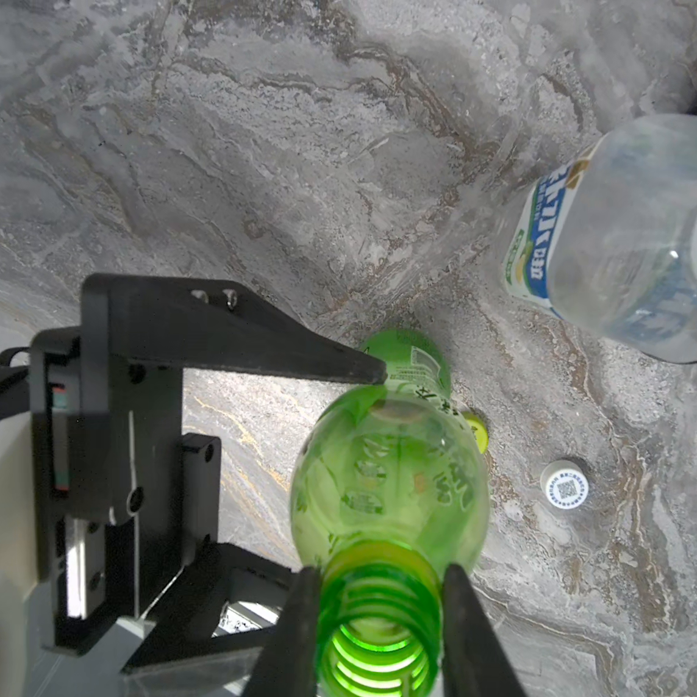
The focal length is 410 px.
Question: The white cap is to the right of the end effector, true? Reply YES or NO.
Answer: YES

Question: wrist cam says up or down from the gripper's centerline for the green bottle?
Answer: Up

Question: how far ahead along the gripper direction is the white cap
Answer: 6.3 in

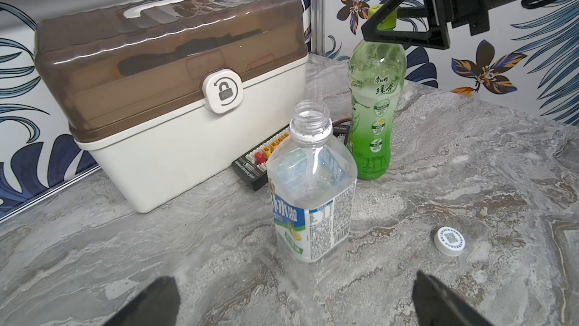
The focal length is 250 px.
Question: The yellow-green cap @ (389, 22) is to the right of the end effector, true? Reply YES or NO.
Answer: YES

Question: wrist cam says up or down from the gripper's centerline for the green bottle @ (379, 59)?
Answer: Up

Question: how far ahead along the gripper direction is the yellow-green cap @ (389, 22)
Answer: 9.4 in

